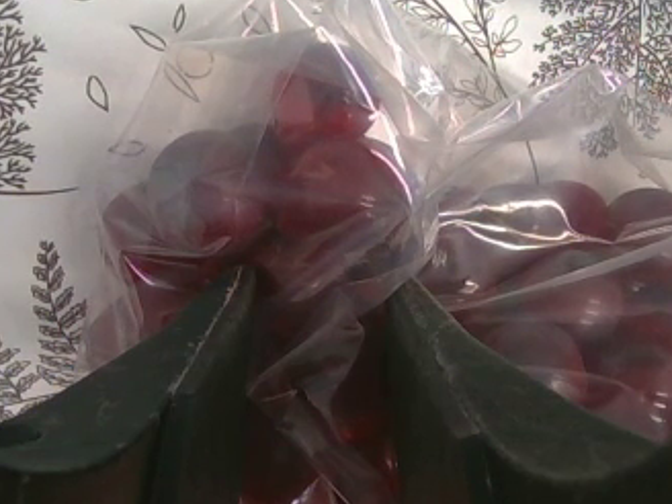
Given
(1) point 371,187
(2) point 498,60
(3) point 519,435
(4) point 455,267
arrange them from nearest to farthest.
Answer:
(3) point 519,435 → (1) point 371,187 → (4) point 455,267 → (2) point 498,60

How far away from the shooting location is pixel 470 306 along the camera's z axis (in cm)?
15.3

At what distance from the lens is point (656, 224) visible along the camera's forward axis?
17.2 centimetres

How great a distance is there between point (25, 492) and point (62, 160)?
118mm

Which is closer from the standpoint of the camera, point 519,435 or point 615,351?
point 519,435

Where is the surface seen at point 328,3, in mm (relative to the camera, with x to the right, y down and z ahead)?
(-1, -50, 157)

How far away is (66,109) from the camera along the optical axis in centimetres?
14.8

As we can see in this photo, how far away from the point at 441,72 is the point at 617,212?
0.163 feet

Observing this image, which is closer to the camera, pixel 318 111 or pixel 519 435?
pixel 519 435

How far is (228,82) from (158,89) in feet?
0.044

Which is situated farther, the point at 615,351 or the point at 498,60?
the point at 498,60

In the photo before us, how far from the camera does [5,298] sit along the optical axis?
0.158m

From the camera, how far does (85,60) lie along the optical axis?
0.145 metres

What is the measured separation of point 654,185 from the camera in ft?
0.685

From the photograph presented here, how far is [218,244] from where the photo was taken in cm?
13.9

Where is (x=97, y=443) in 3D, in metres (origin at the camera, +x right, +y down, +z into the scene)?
(-0.021, 0.017, 0.071)

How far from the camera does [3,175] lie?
0.148 metres

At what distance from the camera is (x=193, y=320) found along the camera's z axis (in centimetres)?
11.5

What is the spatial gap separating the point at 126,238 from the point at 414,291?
0.061 metres

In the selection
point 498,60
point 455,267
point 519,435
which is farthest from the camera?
point 498,60

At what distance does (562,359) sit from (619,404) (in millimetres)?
12

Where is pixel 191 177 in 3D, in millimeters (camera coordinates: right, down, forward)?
(-28, -14, 153)
